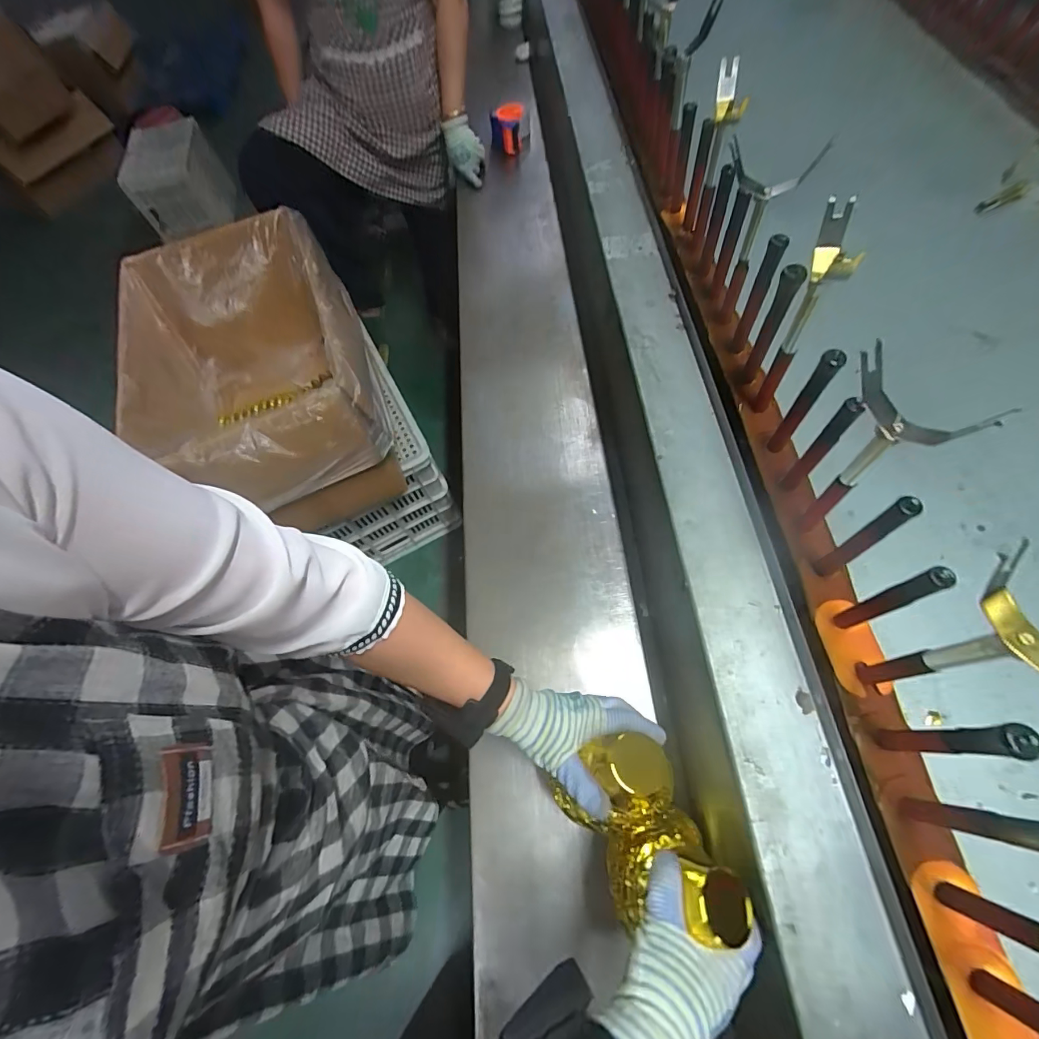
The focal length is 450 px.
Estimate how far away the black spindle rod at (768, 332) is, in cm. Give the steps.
Endpoints: (799, 265), (739, 384)
Physical span ~ 15.0 cm
Apparent span = sqrt((799 - 739)**2 + (384 - 265)**2) = 133 px
Distance from the camera = focal length * physical span / apparent span = 450 * 15.0 / 133 = 50.8 cm
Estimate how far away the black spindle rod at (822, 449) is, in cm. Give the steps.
Endpoints: (860, 400), (782, 489)
Physical span ~ 11.7 cm
Apparent span = sqrt((860 - 782)**2 + (489 - 400)**2) = 118 px
Distance from the camera = focal length * physical span / apparent span = 450 * 11.7 / 118 = 44.6 cm
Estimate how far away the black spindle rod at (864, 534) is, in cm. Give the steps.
Endpoints: (815, 572), (919, 499)
Physical span ~ 11.2 cm
Apparent span = sqrt((919 - 815)**2 + (572 - 499)**2) = 127 px
Distance from the camera = focal length * physical span / apparent span = 450 * 11.2 / 127 = 39.7 cm
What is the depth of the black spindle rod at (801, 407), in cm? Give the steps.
Endpoints: (840, 351), (767, 449)
Physical span ~ 12.7 cm
Apparent span = sqrt((840 - 767)**2 + (449 - 351)**2) = 122 px
Distance from the camera = focal length * physical span / apparent span = 450 * 12.7 / 122 = 46.8 cm
